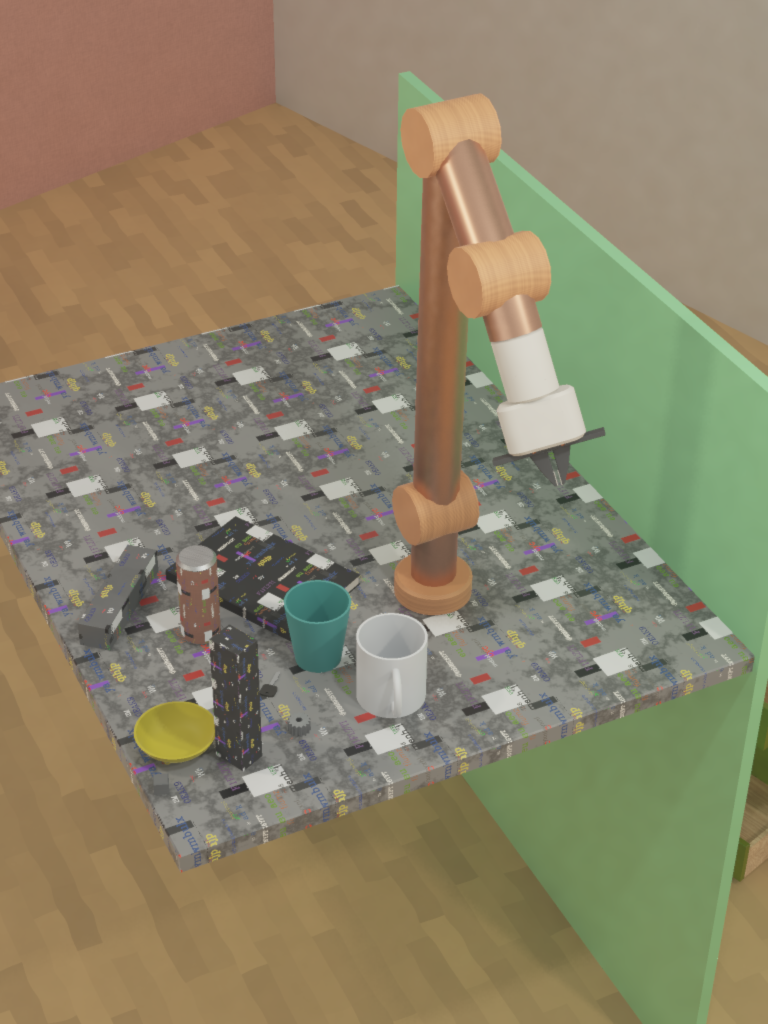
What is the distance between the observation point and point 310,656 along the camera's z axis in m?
2.48

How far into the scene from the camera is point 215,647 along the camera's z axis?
7.420ft

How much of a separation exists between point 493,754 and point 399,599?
0.986ft

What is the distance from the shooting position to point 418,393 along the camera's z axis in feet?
7.93

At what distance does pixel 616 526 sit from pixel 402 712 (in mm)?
508

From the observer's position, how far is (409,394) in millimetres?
3022

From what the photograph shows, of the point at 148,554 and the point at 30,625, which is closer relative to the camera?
the point at 148,554

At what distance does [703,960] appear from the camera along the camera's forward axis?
2914 mm

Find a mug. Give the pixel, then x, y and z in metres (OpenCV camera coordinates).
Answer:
(391,665), at (0.009, 0.192, 2.380)

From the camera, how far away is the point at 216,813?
7.549ft

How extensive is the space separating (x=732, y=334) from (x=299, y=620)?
272.4cm

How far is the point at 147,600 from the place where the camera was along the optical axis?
2.62 m

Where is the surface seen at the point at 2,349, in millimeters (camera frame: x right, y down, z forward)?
(-964, -410, 4810)

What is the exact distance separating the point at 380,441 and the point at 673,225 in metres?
2.23

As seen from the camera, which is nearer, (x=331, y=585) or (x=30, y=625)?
(x=331, y=585)

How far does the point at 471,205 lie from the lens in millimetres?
2146

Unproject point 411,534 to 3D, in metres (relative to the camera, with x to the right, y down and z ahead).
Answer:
(0.037, 0.030, 2.530)

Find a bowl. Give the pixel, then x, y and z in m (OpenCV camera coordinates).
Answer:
(175,731), at (-0.263, 0.277, 2.407)
